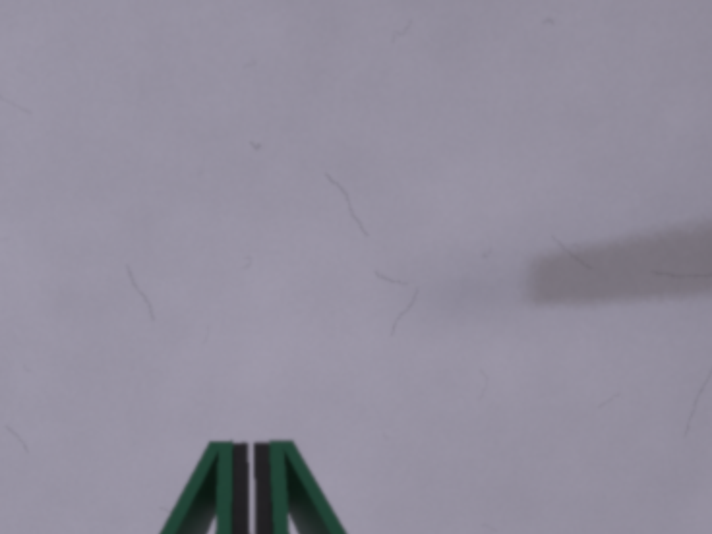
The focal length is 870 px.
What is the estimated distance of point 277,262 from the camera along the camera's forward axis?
0.145 meters

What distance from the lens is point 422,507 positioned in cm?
17.2

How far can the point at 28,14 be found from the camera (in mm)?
123

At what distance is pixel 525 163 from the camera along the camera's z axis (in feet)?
0.469

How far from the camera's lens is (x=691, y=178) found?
0.148m

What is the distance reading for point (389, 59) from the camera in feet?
0.435

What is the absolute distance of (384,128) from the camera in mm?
137
